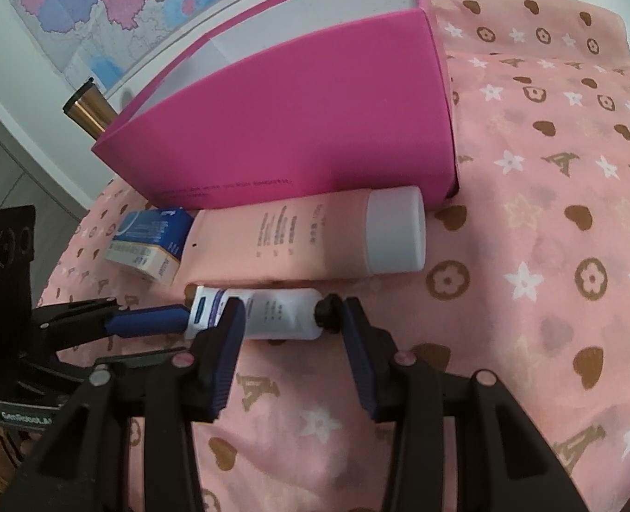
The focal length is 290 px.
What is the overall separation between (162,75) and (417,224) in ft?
1.07

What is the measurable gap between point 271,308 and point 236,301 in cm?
2.3

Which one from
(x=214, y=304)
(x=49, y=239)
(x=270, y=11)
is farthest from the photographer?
(x=49, y=239)

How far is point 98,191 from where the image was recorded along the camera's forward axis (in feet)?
3.36

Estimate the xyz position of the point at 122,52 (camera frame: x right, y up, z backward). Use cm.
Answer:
(-37.4, 39.9, -35.6)

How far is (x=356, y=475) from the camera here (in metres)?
0.09

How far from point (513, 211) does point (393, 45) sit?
10.3 centimetres

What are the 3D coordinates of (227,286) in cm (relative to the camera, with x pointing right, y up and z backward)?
(-5.8, -2.1, -18.3)

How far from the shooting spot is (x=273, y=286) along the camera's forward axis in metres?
0.17

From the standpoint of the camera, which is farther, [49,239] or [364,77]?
[49,239]

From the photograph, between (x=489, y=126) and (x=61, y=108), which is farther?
(x=61, y=108)

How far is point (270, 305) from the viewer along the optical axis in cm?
13.3

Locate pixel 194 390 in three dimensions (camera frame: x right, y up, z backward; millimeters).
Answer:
(-33, -39, -70)

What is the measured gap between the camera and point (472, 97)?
0.17m

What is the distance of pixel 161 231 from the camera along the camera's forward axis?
0.665 feet

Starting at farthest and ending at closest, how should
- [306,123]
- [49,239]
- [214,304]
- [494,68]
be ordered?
[49,239], [494,68], [214,304], [306,123]

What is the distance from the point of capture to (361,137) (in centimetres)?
11.7

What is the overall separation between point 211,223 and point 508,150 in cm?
21.0

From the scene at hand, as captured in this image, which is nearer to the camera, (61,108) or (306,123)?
(306,123)

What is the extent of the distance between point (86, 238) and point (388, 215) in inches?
18.27

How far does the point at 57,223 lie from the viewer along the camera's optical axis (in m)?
0.98

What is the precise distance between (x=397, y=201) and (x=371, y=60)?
0.06 m

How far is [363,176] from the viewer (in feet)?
0.46
